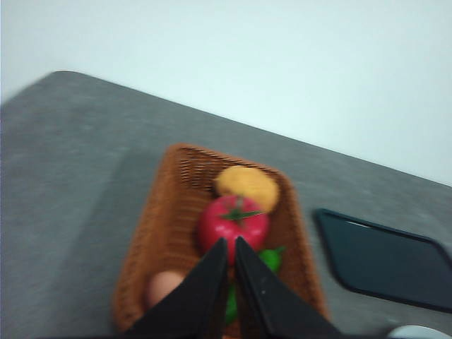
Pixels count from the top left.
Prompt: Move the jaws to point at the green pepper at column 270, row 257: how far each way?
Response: 0.045 m to the right / 0.155 m down

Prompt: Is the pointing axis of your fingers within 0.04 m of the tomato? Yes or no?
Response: no

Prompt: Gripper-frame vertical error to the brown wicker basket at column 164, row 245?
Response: 0.142 m down

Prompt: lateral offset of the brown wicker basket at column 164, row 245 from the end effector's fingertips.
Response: 0.079 m to the left

